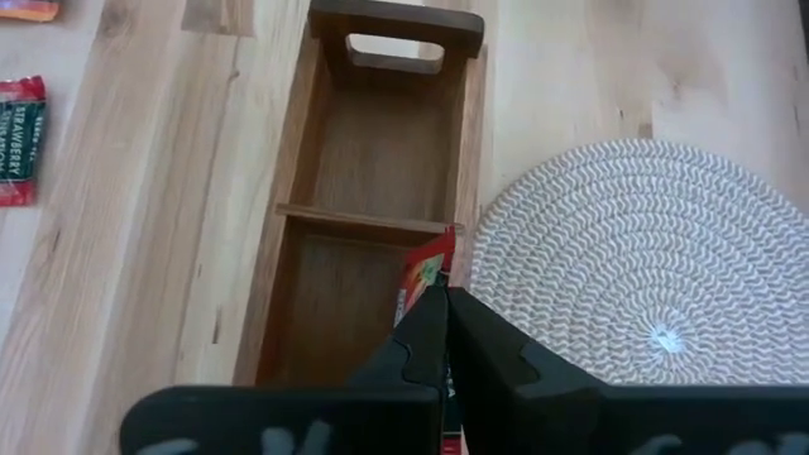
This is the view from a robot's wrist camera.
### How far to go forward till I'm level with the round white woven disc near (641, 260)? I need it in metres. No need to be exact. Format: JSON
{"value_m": 0.08}

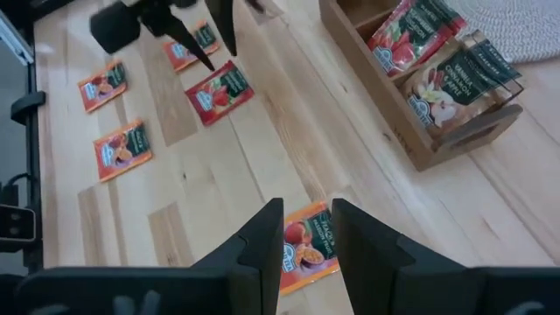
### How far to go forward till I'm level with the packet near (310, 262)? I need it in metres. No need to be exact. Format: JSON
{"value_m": 0.12}

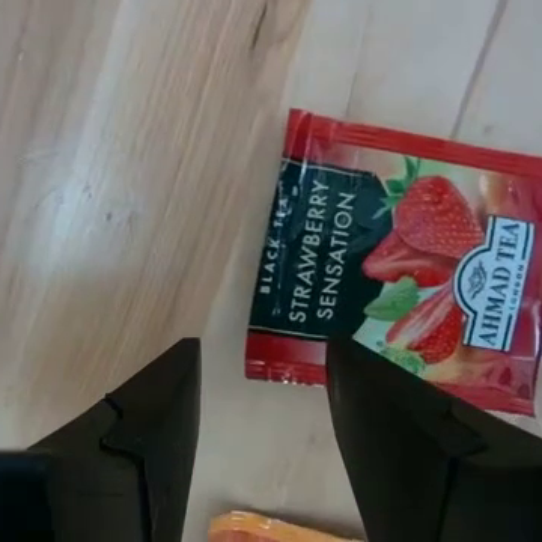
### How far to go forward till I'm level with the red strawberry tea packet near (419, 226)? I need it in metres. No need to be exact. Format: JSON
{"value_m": 0.02}

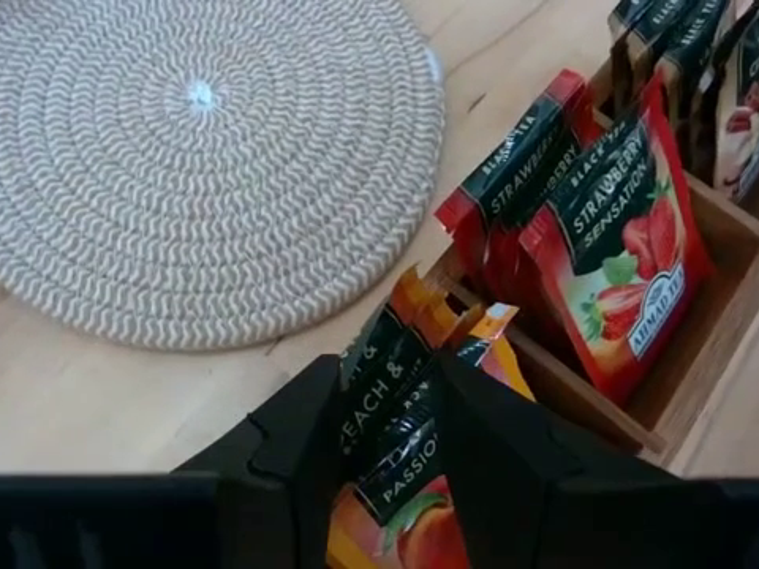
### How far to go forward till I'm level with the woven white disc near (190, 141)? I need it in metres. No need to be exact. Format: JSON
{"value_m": 0.11}

